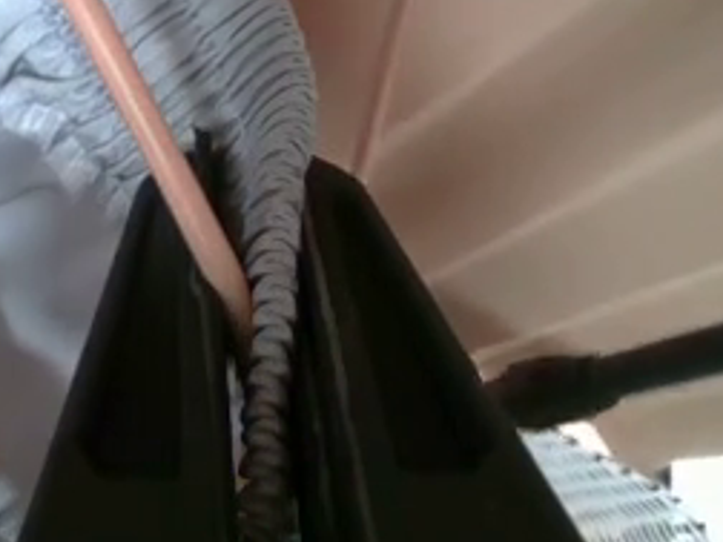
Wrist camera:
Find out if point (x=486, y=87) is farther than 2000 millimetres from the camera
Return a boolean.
false

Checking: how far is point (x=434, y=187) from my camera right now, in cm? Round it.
84 centimetres

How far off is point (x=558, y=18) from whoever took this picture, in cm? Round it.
62 centimetres

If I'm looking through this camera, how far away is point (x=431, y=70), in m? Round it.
0.68 metres

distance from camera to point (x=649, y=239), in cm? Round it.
90 centimetres

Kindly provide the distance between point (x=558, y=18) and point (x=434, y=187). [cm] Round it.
25 centimetres

